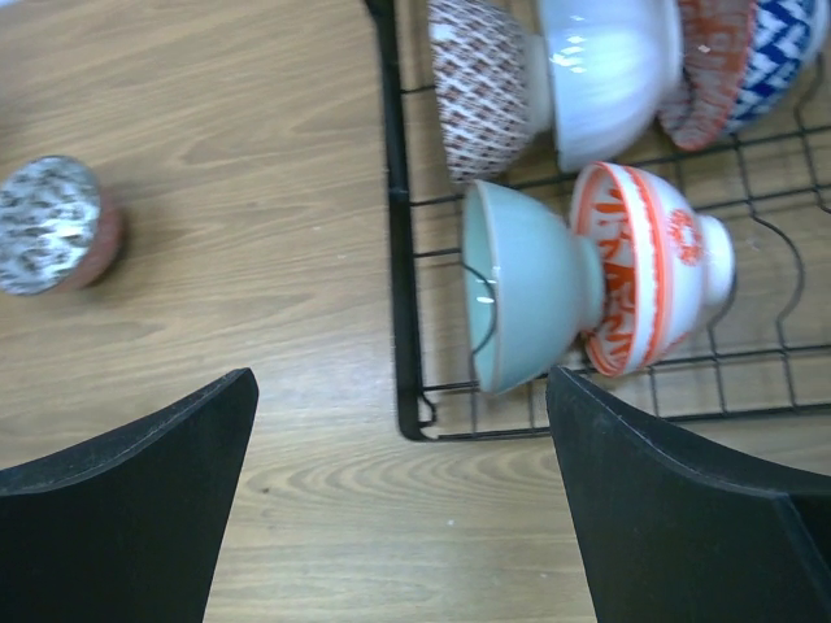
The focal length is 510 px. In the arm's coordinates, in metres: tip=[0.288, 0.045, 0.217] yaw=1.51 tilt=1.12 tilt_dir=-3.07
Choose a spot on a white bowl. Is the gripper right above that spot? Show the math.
White bowl: pixel (616, 52)
Where the gripper would land: (491, 411)
Error right in the picture: about 0.084 m
Error up in the picture: about 0.163 m
Picture right, in the arm's axes = (cos(yaw), sin(yaw)) = (cos(1.51), sin(1.51)) = (0.061, 0.998)
Picture up, in the arm's axes = (-sin(yaw), cos(yaw)) = (-0.998, 0.061)
Move = error right * picture right + error up * picture up = 0.084 * (0.061, 0.998) + 0.163 * (-0.998, 0.061) = (-0.158, 0.094) m
New position = tip + move = (0.288, 0.045) + (-0.158, 0.094) = (0.130, 0.139) m
Distance to move = sqrt((-0.158)^2 + 0.094^2) = 0.184 m
Lined up (within 0.02 m)? 0.184 >= 0.02, so no
